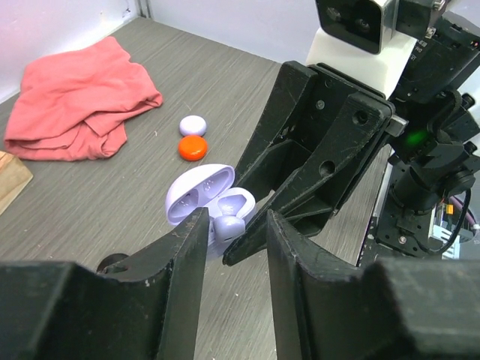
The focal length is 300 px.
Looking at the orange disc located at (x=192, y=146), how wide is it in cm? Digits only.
4.8
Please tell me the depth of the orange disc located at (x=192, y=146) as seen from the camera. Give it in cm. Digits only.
49.5
